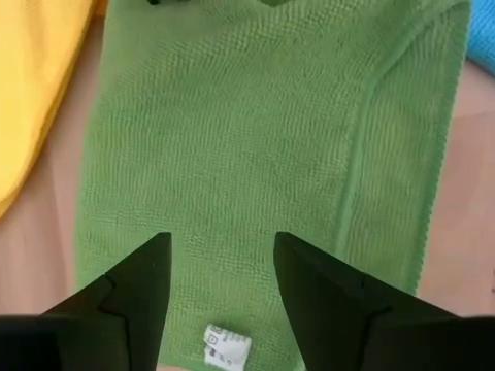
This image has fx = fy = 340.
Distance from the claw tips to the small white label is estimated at 83 mm.
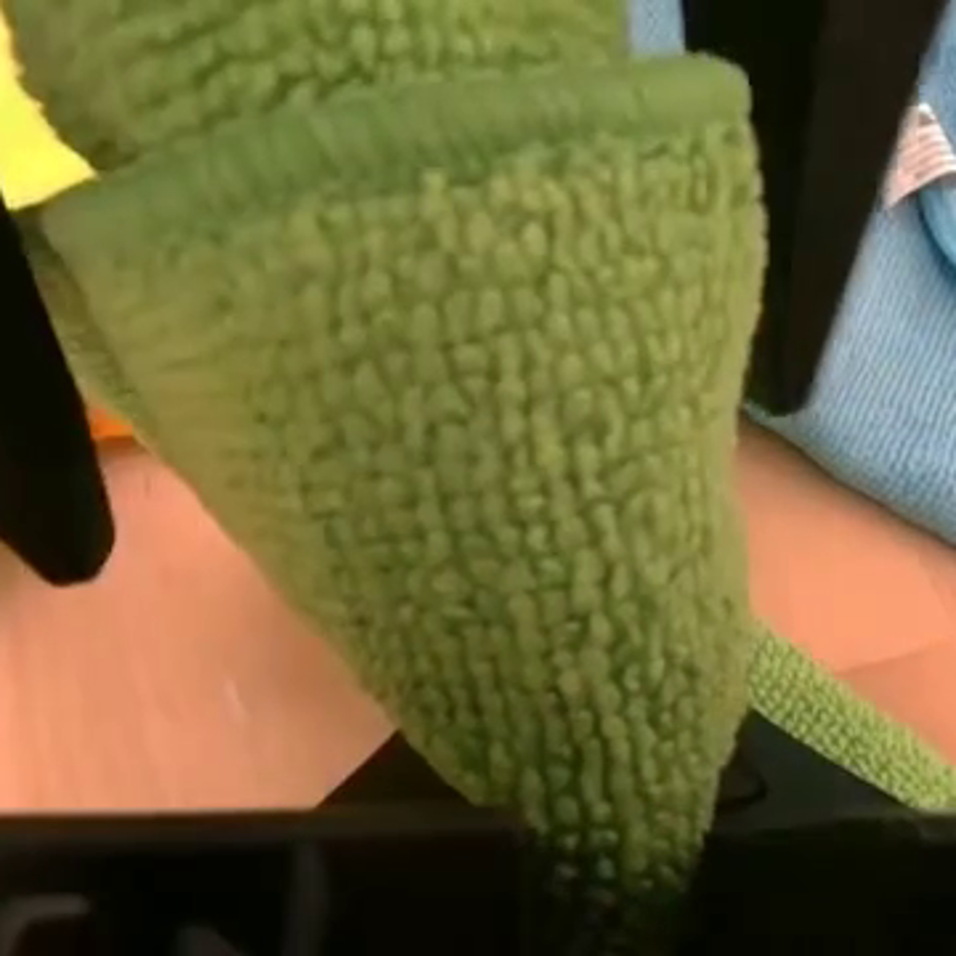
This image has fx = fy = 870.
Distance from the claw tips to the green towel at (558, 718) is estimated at 50 mm.
